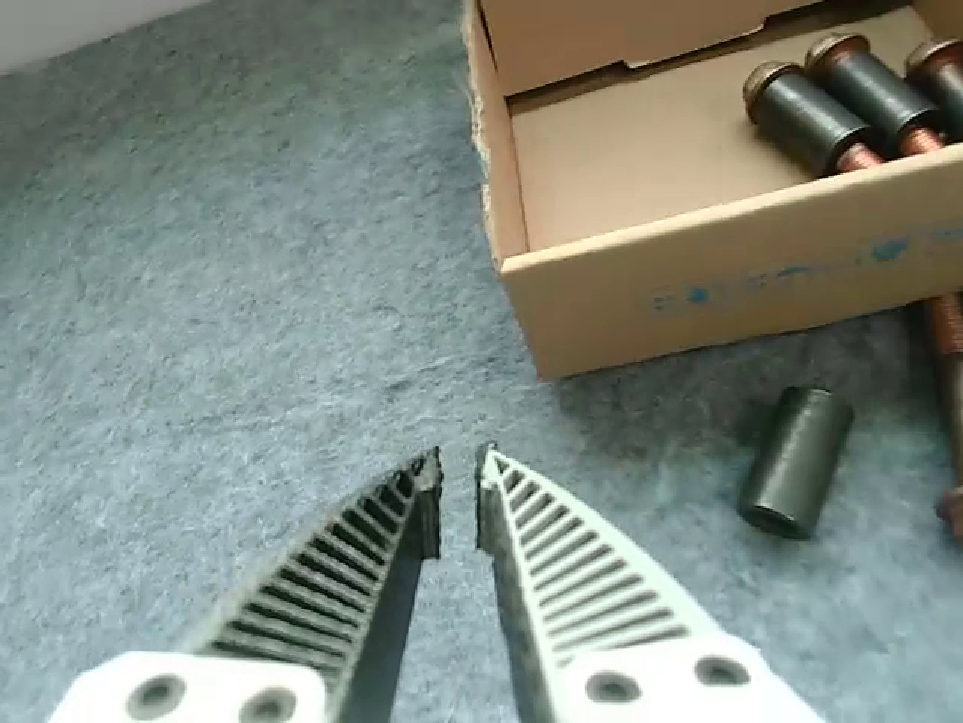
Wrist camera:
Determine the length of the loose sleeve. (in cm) That's around 3.8 centimeters.
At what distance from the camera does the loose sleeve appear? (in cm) It's about 16.2 centimeters away.
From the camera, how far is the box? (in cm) It's 16.9 centimeters away.
